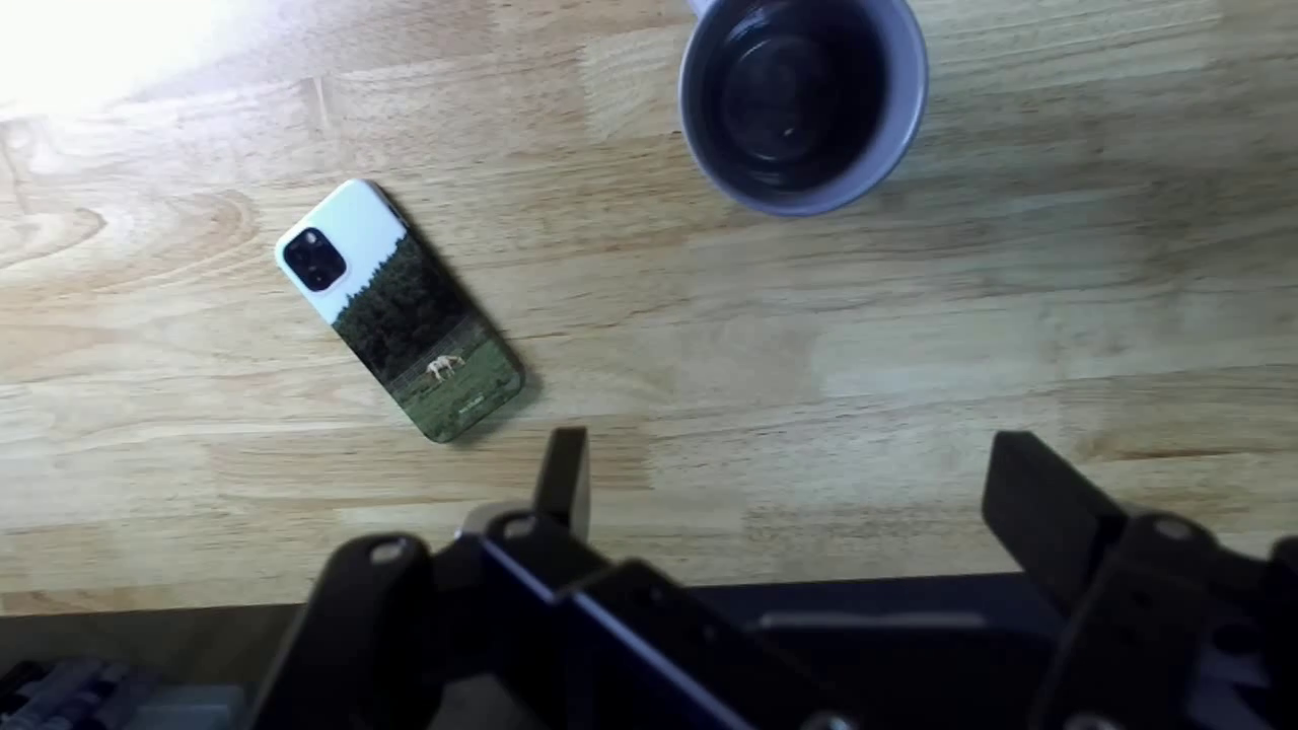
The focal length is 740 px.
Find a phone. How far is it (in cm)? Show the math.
Location: (367, 275)
Edges: (313, 209), (487, 413)
Size in pixels = √((487 − 313)² + (413 − 209)²) = 268 px
Actual size ≈ 14.7 cm
Depth = focal length × actual size / size in pixels = 740 × 14.7 / 268 = 40.6 cm
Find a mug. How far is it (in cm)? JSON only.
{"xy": [804, 69], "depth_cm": 36.5}
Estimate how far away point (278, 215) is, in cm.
41.9
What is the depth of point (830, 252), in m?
0.396
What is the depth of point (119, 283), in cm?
44.3
